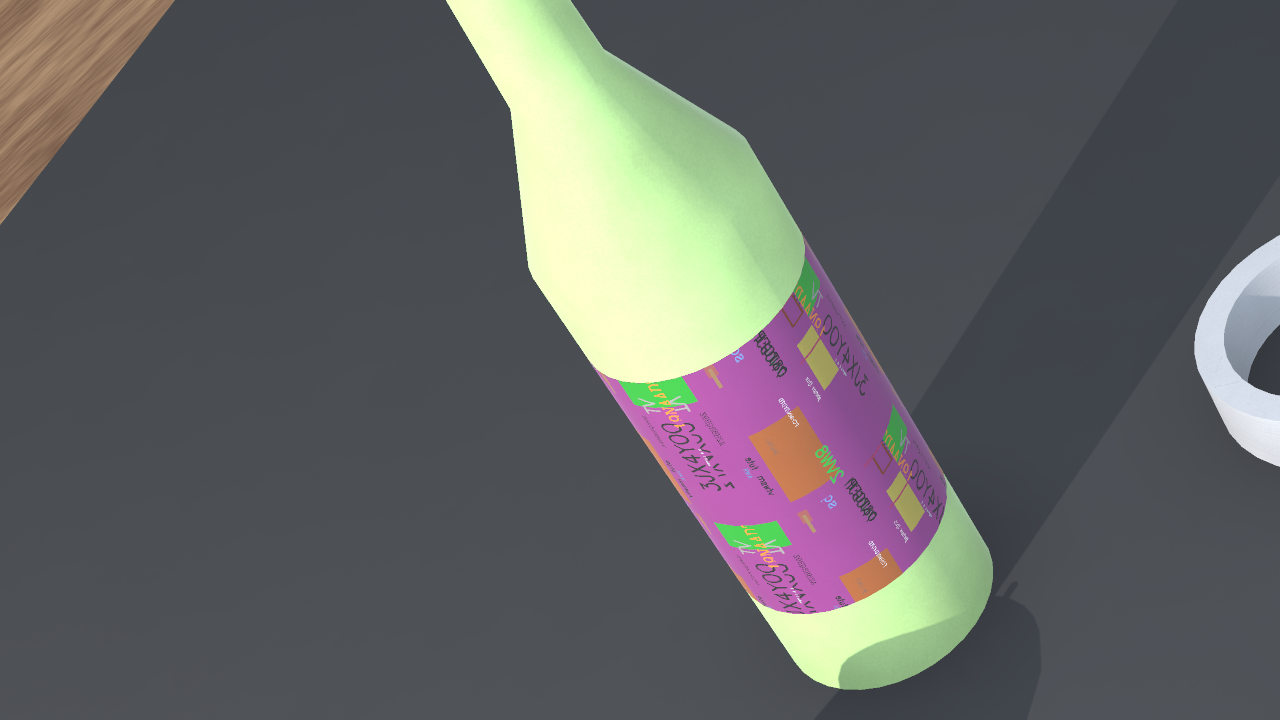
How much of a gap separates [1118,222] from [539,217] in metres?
0.296

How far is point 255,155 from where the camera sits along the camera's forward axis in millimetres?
1346

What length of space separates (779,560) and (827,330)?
0.080 metres

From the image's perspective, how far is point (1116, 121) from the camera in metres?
1.036

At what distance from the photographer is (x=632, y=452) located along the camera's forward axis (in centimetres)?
103.2

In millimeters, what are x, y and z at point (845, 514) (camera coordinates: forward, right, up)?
(835, 64, -48)

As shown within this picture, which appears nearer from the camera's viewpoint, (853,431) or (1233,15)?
(853,431)

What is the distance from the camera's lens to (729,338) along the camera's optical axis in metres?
0.789

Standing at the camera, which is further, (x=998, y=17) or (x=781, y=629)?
(x=998, y=17)

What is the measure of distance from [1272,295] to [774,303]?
0.208m

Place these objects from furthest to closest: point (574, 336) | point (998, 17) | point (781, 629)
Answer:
point (998, 17) > point (781, 629) > point (574, 336)

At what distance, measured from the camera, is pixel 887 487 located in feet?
2.759

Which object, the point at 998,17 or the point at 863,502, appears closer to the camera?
the point at 863,502

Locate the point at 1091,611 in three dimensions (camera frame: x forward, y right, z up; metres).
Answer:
(0.862, 0.145, -0.081)

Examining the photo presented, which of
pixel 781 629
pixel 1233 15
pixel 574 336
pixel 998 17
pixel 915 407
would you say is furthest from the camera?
pixel 998 17

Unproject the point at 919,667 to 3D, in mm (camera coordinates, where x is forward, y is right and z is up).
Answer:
(877, 91, -100)

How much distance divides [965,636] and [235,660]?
1.053 feet

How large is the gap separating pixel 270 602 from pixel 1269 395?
419 millimetres

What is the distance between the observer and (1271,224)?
952 millimetres

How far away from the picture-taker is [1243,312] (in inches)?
35.45

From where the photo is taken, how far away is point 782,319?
79.7cm

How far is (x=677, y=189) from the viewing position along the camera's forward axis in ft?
2.523

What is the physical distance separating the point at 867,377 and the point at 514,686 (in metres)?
0.211
